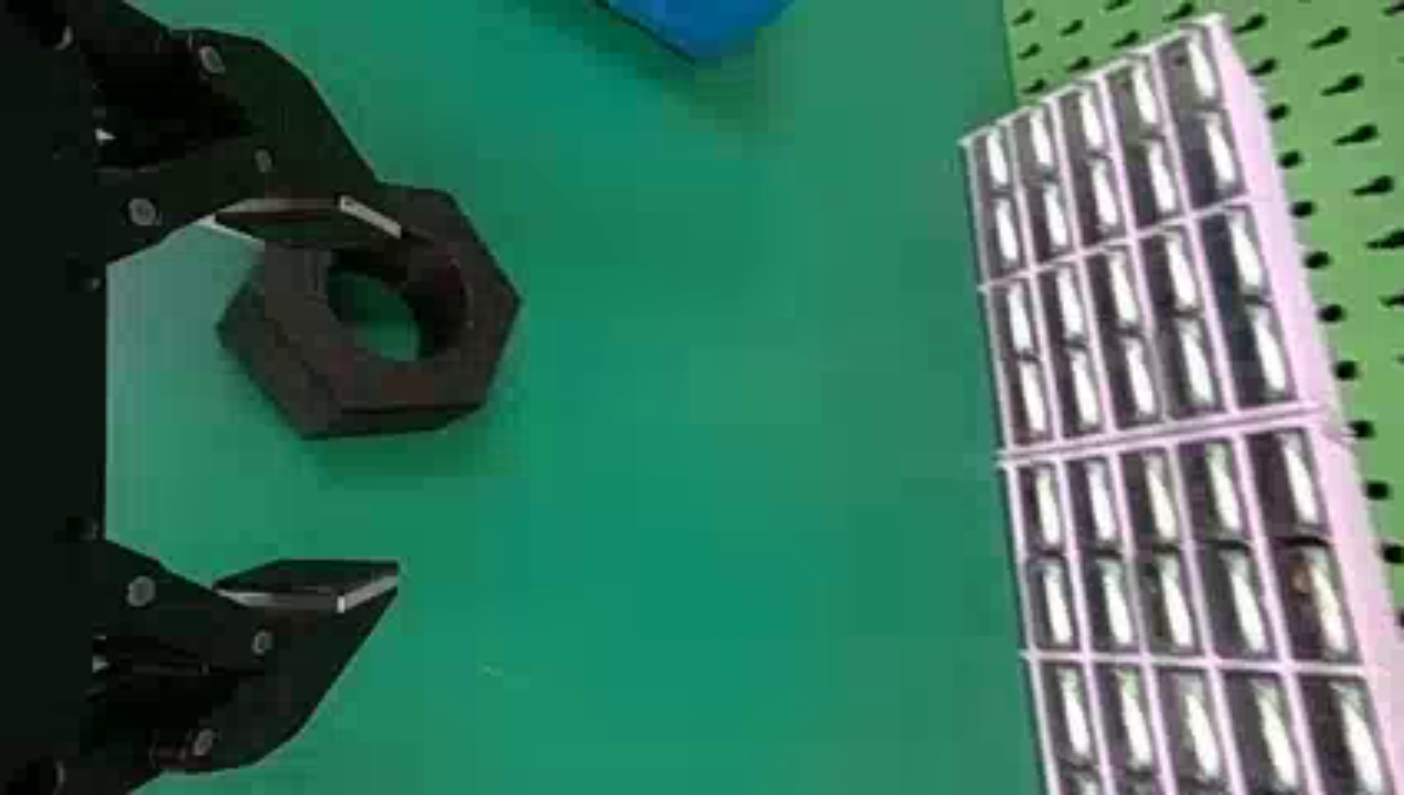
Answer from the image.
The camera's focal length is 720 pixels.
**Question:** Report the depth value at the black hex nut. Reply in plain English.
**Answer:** Its depth is about 8.7in.

